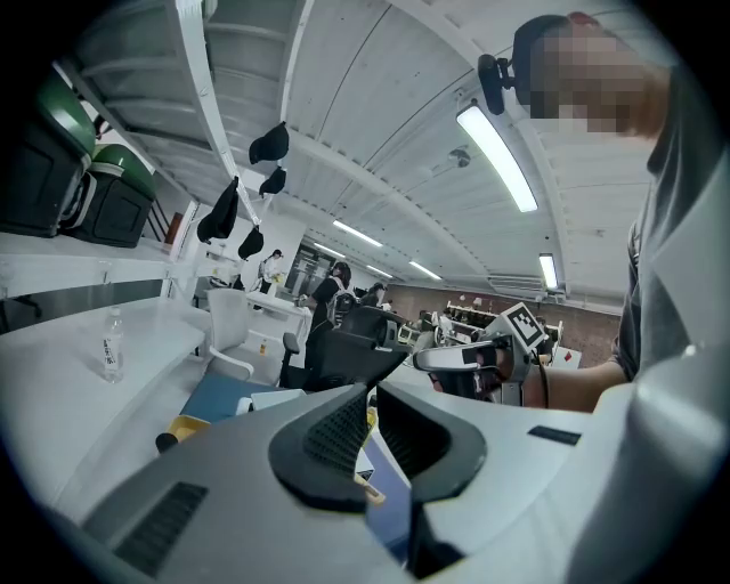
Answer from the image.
Pick the farther one: pixel column 507, row 254 or pixel column 316, row 242.
pixel column 316, row 242
How far apart, point to point, are pixel column 507, row 254 and pixel column 366, row 309, in feet? Leave out the unit.
11.1
Estimate depth: pixel column 252, row 193. Give it in feet. Leave out the unit.
11.2
Pixel column 366, row 309 vs pixel column 463, row 262: is the first one farther from the camera?
No.
